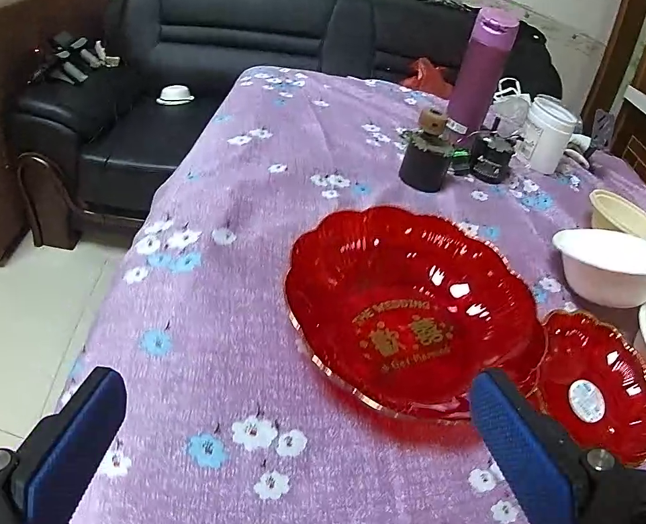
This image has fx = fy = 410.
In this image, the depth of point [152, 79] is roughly 132 cm.
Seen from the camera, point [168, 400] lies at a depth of 23 cm.
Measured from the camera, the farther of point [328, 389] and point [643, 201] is point [643, 201].
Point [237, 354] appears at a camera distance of 27 cm.
